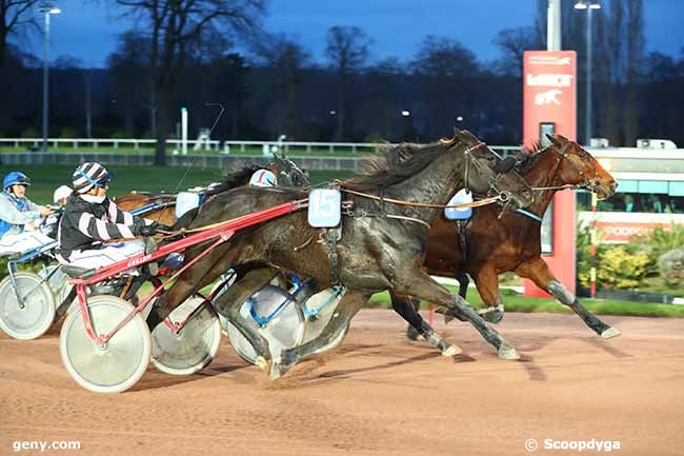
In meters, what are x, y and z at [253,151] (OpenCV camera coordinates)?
(-3.06, -2.64, 65.24)

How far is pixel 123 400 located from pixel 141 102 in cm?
6640

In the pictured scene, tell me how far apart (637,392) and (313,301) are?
358 cm

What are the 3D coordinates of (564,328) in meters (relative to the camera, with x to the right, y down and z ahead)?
(2.13, 0.96, 18.18)

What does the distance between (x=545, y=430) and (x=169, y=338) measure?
378 centimetres

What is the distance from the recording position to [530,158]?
15.8 meters

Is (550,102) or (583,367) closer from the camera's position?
(583,367)

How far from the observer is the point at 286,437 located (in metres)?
10.7

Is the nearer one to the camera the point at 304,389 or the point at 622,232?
the point at 304,389

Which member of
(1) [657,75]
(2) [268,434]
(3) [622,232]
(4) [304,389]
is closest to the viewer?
(2) [268,434]

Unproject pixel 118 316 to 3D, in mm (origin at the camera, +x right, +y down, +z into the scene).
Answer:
(-1483, 586, 12589)

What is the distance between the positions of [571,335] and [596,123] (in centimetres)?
5463

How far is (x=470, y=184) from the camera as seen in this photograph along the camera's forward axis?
43.8ft

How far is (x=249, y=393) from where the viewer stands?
12.7 metres

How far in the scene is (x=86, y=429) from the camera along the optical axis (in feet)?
36.0

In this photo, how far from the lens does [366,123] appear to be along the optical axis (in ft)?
255

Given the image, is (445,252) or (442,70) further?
(442,70)

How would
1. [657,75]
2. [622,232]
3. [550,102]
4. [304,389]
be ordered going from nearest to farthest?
[304,389]
[550,102]
[622,232]
[657,75]

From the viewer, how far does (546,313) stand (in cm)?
2015

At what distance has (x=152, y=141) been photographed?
67.4 m

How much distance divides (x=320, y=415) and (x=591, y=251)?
1094 centimetres

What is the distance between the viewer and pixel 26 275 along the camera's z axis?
1693 centimetres

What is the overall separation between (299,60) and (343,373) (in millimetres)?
66154
